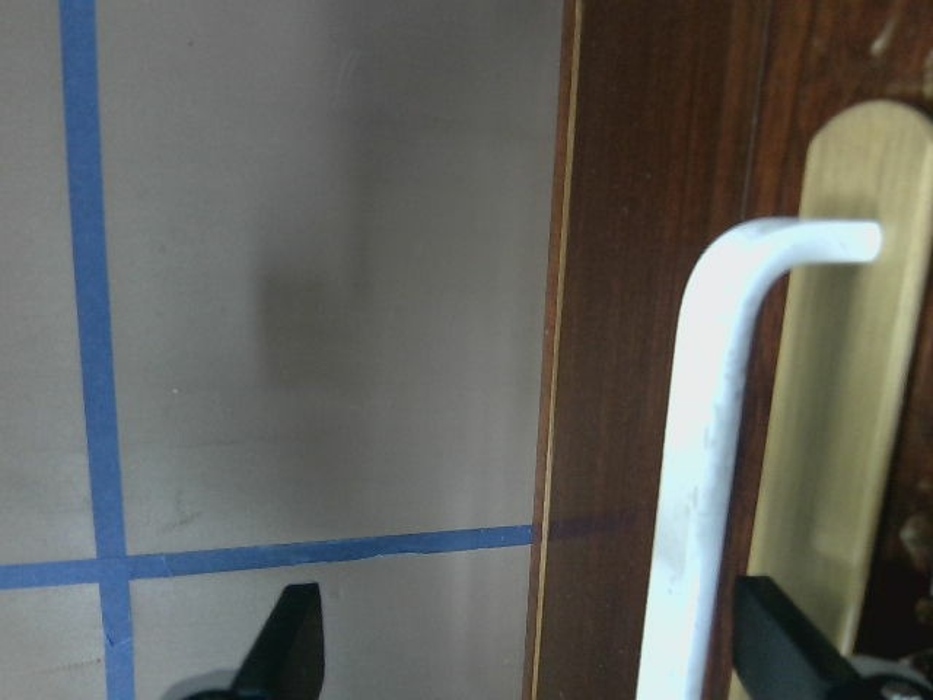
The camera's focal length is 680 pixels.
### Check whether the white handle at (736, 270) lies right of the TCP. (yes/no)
yes

